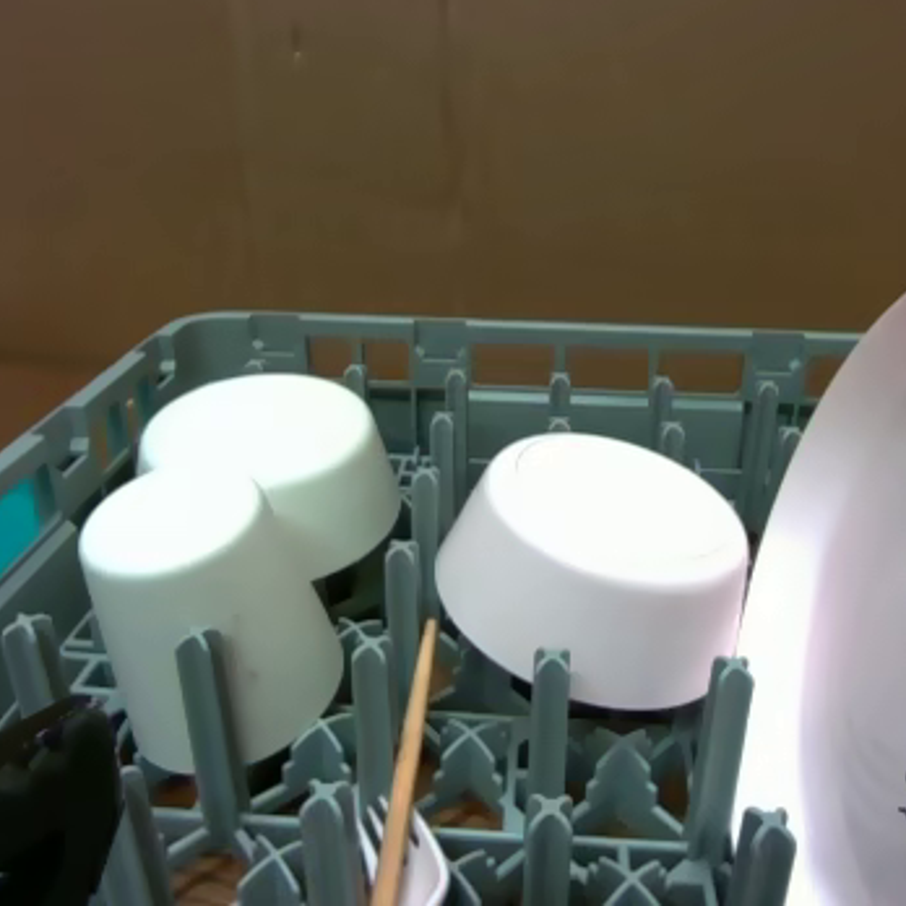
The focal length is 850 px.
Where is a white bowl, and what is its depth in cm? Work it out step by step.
Location: (594, 550)
Opposite edges: (461, 513), (735, 625)
Span in the image = √((735 − 461)² + (625 − 513)²) = 296 px
Actual span ≈ 10.3 cm
Distance from the camera = focal length × actual span / span in the image = 850 × 10.3 / 296 = 29.6 cm
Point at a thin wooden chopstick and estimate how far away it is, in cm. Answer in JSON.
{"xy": [394, 855], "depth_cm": 23.5}
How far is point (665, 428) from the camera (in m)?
0.448
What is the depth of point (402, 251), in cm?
61.0
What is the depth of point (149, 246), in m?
0.635
